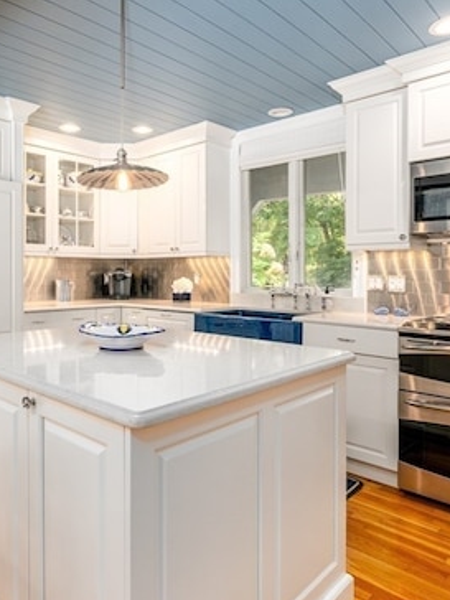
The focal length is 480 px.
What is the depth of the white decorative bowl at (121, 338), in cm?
186.4
